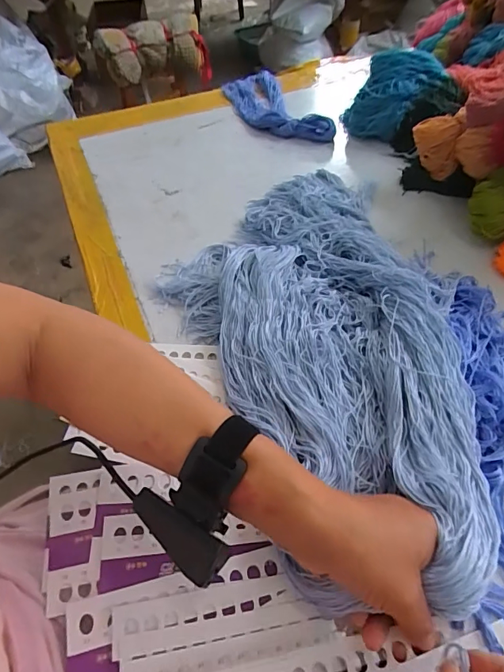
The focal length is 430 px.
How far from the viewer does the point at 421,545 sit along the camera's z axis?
261 millimetres

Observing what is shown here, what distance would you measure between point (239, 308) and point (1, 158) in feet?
6.05

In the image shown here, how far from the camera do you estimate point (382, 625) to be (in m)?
0.27

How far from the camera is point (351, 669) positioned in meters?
0.28

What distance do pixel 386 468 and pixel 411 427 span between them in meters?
0.04

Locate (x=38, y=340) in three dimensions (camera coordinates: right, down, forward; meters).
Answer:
(-0.136, 0.003, 0.271)

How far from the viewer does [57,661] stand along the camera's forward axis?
286mm

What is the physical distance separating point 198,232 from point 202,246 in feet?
0.12

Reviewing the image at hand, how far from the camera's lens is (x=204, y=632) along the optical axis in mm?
294

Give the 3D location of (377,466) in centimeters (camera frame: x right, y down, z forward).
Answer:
(10.1, 10.5, 34.3)

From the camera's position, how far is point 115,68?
161.7 centimetres

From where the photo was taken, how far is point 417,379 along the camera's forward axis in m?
0.36

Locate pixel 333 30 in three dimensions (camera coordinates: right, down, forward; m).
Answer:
(0.425, -1.596, 2.225)

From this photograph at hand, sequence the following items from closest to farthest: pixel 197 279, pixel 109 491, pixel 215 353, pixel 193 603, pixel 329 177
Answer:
pixel 193 603
pixel 109 491
pixel 215 353
pixel 197 279
pixel 329 177

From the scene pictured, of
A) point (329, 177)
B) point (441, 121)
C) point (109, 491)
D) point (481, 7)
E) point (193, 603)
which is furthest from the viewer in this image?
point (481, 7)

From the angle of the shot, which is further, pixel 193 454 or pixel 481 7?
pixel 481 7

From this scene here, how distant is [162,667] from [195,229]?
18.59 inches

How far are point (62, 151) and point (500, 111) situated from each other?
25.25 inches

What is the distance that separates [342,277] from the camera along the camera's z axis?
0.47 metres

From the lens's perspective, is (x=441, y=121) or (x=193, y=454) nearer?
(x=193, y=454)

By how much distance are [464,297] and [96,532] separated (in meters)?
0.42

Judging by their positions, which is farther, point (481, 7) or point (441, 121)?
point (481, 7)

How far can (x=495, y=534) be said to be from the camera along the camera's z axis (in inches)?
11.18
